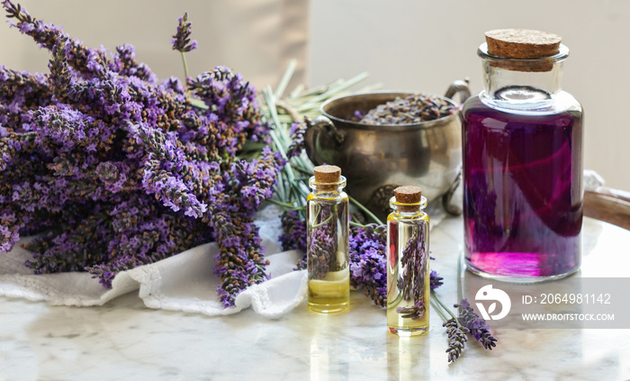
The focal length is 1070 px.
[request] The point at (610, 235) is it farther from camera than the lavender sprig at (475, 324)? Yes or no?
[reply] Yes
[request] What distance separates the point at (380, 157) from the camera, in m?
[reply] Approx. 0.733 metres
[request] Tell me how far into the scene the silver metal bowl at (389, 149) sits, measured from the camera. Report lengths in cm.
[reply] Approx. 73.0 centimetres
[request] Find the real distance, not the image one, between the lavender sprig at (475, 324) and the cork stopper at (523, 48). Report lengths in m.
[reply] Approx. 0.166 metres
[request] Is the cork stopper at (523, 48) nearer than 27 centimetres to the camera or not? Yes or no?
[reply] No
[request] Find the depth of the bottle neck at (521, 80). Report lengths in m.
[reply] Approx. 0.655 metres
